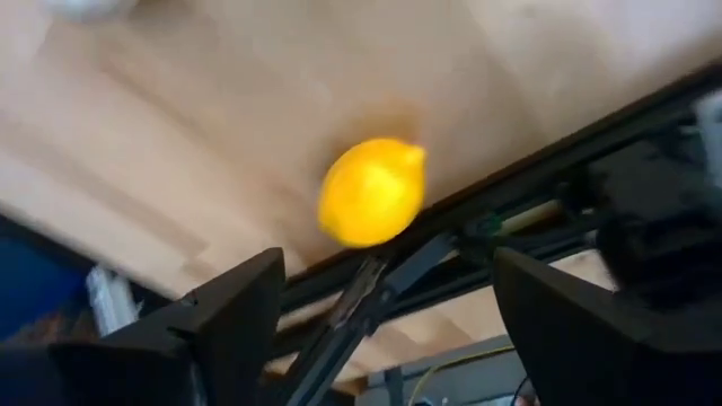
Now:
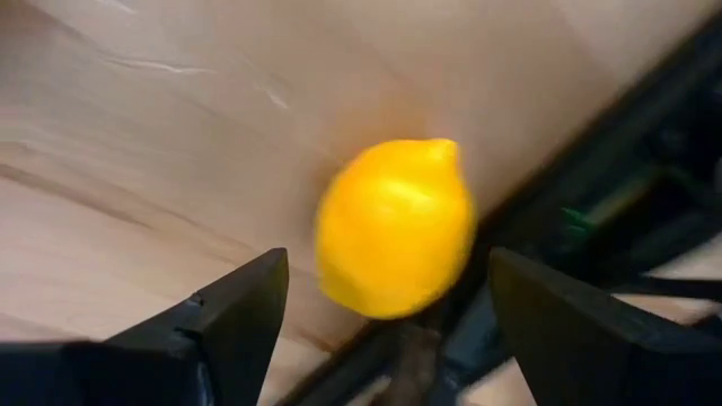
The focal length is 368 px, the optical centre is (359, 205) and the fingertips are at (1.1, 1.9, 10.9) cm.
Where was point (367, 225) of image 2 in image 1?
[358, 188]
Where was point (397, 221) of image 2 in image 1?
[375, 193]
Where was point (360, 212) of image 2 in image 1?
[356, 179]
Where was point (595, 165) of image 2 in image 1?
[513, 188]
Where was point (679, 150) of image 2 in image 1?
[562, 193]
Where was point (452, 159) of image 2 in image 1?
[421, 162]
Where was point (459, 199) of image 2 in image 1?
[417, 189]
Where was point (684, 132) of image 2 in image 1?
[570, 184]
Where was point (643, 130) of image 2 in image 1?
[545, 175]
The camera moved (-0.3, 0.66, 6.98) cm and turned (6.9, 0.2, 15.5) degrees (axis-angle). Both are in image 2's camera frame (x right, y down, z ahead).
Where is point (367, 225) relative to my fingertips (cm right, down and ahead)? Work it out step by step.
Match in image 1: (358, 188)
Lens distortion: small
With the camera's turn undone = (358, 188) rotated by (-6.9, -0.2, -15.5) degrees = (358, 233)
Shift in x = 358 − 367 = -9 px, too small to triangulate
Estimated depth ≈ 11.4 cm
Right of the camera = (x − centre x) × depth ÷ focal length = (367 − 359) × 11.4 ÷ 368 = 0.2 cm
Down from the camera = (y − centre y) × depth ÷ focal length = (225 − 205) × 11.4 ÷ 368 = 0.6 cm
From the fingertips = (right, down, depth) − fingertips = (0.2, 0.6, 11.4) − (1.1, 1.9, 10.9) = (-0.9, -1.3, 0.5) cm
Would closing now pinch that exact spot? maybe
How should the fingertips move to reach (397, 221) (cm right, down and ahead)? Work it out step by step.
Match in image 1: (375, 193)
Lens distortion: small
With the camera's turn undone = (375, 193) rotated by (-6.9, -0.2, -15.5) degrees = (376, 233)
Shift in x = 376 − 397 = -21 px
Pixels from centre = 376 − 359 = 17 px
Depth = (focal length × move right − pixels from centre × move ahead) ÷ shift = (368 × (-0.3) − 17 × 6.98) ÷ (-21) = (-110.4 − 118.66) ÷ (-21) = -229.06 ÷ (-21) = 10.9 cm
Right of the camera = (x − centre x) × depth ÷ focal length = (397 − 359) × 10.9 ÷ 368 = 1.1 cm
Down from the camera = (y − centre y) × depth ÷ focal length = (221 − 205) × 10.9 ÷ 368 = 0.5 cm
From the fingertips = (right, down, depth) − fingertips = (1.1, 0.5, 10.9) − (1.1, 1.9, 10.9) = (0.0, -1.4, 0.0) cm
Would closing now pinch that exact spot? maybe
